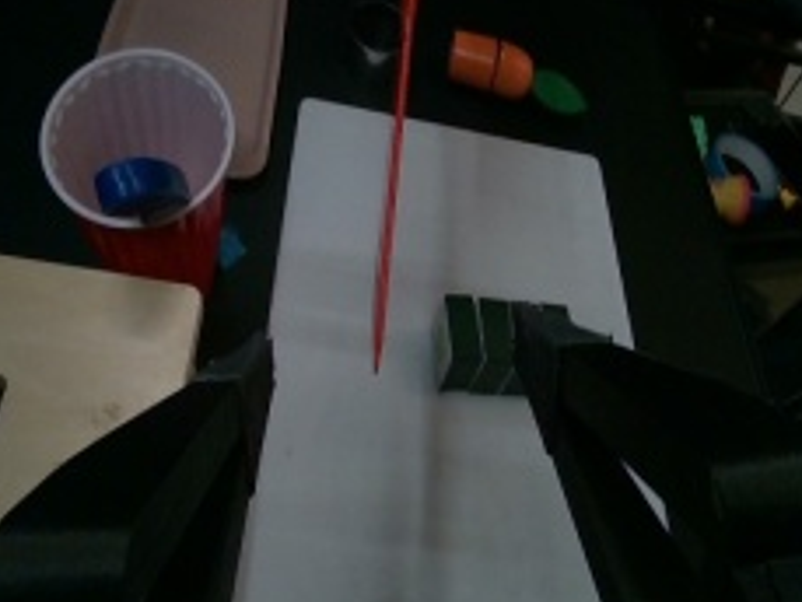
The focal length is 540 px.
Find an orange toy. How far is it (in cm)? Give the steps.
Location: (495, 61)
Opposite edges: (448, 53), (529, 76)
Apparent span = sqrt((529 - 448)^2 + (76 - 53)^2) = 84 px
Physical span ≈ 7.2 cm
Distance = focal length * physical span / apparent span = 540 * 7.2 / 84 = 46.3 cm
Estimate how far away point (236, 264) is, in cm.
37.4
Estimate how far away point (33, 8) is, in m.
0.44
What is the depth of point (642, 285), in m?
0.43
